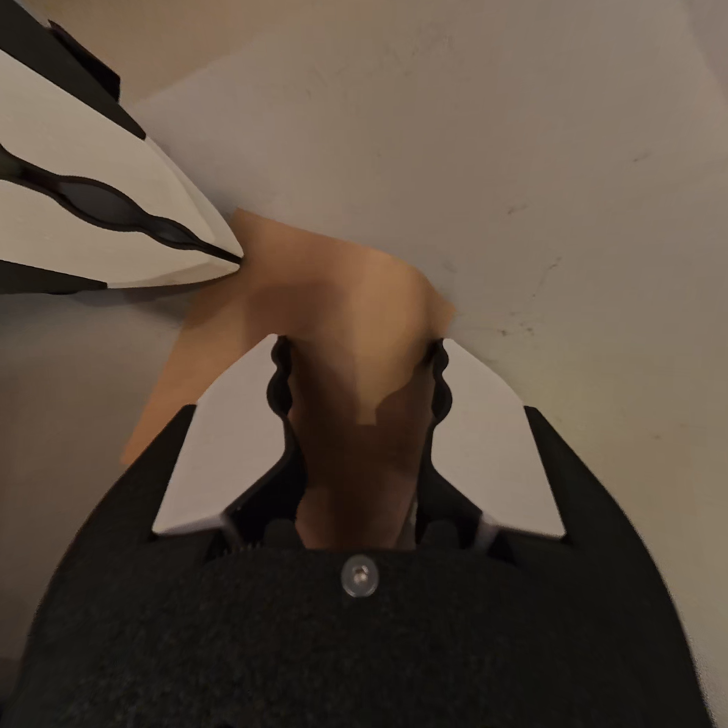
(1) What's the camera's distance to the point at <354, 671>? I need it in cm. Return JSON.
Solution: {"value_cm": 4.0}
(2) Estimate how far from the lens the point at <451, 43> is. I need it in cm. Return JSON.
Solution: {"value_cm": 14.8}
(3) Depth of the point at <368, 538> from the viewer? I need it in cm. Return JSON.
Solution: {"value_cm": 14.8}
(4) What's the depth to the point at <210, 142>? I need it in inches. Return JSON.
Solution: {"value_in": 6.6}
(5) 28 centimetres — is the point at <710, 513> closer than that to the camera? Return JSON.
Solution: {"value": true}
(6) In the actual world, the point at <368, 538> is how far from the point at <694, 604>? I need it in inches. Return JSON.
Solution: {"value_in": 5.3}
